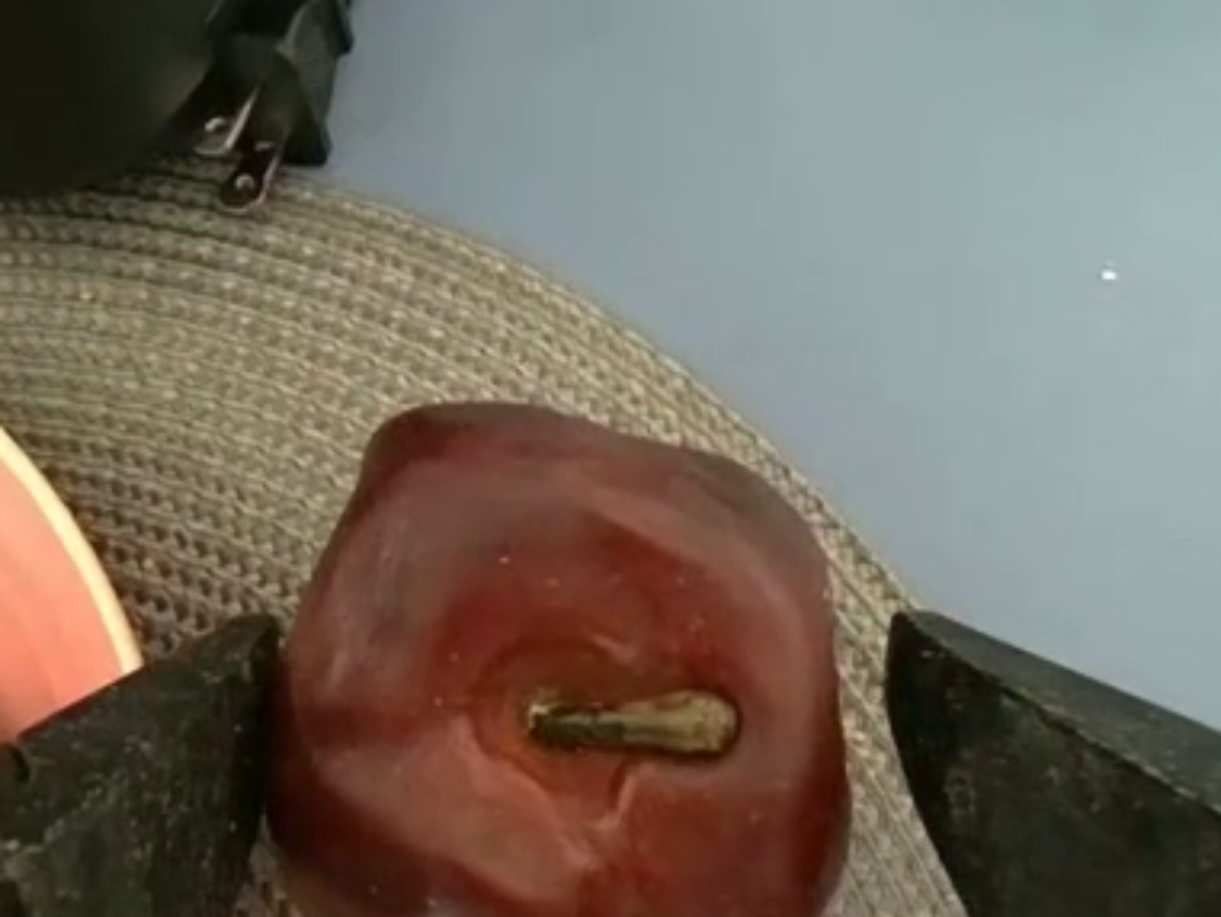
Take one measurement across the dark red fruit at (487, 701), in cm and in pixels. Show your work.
Actual size ≈ 5.0 cm
Endpoints: (281, 682), (836, 734)
Size in pixels = sqrt((836 - 281)^2 + (734 - 682)^2) = 557 px
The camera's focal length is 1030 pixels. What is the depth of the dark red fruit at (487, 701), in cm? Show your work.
Depth = focal length * actual size / size in pixels = 1030 * 5.0 / 557 = 9.2 cm
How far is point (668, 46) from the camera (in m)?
0.190
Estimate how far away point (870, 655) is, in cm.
15.8
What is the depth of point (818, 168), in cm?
18.3
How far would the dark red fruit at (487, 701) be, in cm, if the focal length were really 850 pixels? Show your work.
Depth = focal length * actual size / size in pixels = 850 * 5.0 / 557 = 7.6 cm
